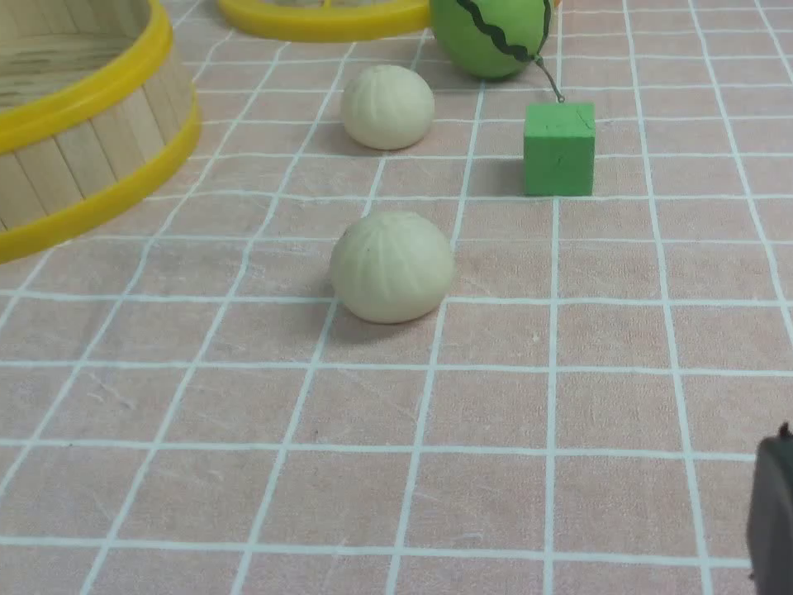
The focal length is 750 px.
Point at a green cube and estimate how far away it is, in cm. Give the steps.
Location: (559, 149)
Endpoints: (559, 97), (559, 196)
Size in the image = 196 - 97 = 99 px
Physical size ≈ 5.3 cm
Depth = focal length × physical size / size in the image = 750 × 5.3 / 99 = 40.2 cm
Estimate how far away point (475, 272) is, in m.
0.356
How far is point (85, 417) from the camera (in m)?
0.302
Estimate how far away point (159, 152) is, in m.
0.419
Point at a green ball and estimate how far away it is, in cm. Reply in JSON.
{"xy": [490, 34], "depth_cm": 45.1}
